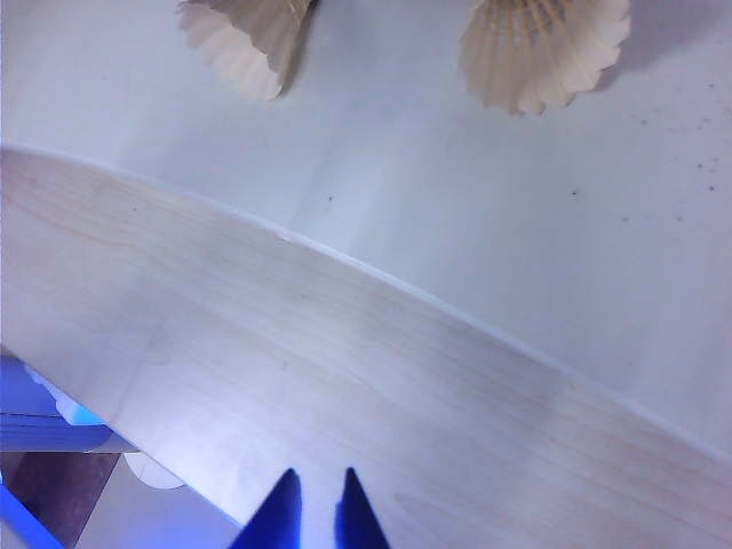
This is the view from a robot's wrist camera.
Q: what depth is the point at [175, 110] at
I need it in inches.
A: approx. 12.4 inches
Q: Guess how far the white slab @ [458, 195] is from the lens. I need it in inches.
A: approx. 8.9 inches
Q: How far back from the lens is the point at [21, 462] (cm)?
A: approx. 133.1 centimetres
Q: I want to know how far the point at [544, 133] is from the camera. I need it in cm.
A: approx. 21.7 centimetres
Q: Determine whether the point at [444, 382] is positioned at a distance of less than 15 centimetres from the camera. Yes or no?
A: no
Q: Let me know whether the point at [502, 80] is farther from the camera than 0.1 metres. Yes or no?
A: yes
